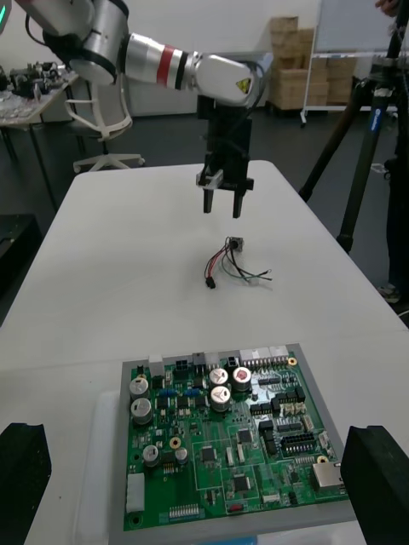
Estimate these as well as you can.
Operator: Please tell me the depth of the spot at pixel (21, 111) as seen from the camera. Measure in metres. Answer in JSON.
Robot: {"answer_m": 2.379}
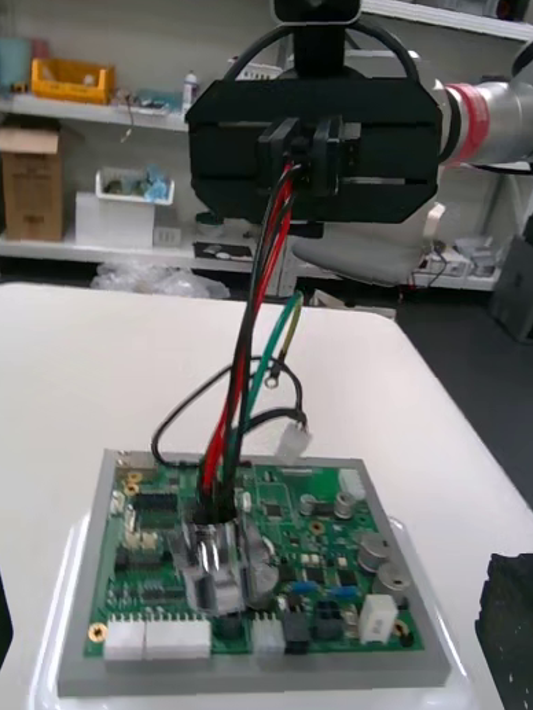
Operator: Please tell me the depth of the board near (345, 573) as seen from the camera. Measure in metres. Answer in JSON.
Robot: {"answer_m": 0.315}
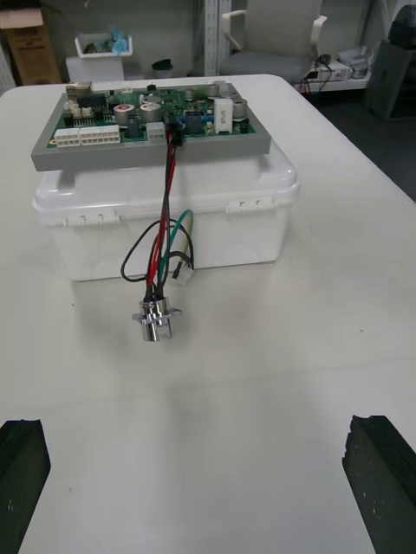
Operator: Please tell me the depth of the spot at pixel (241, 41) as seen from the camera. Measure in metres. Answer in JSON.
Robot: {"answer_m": 2.135}
